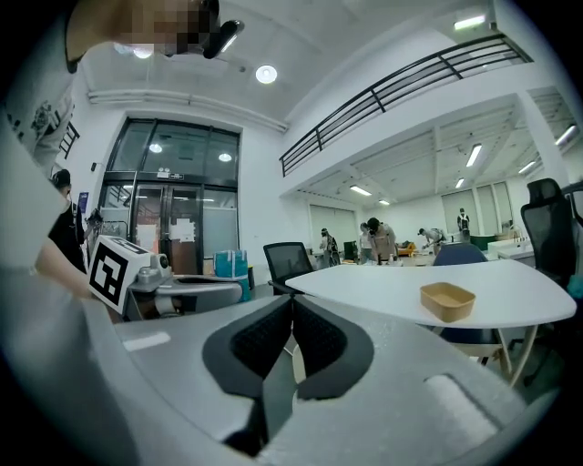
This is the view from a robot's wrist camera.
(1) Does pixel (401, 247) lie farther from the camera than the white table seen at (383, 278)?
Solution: Yep.
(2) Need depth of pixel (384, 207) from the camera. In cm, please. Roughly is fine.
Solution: Roughly 556 cm.
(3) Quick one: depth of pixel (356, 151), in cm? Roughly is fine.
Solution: Roughly 197 cm.
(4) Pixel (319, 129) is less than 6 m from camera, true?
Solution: Yep.
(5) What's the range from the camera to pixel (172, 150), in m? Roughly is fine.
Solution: Roughly 2.57 m.
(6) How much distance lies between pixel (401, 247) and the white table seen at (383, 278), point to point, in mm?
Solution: Roughly 6173 mm.
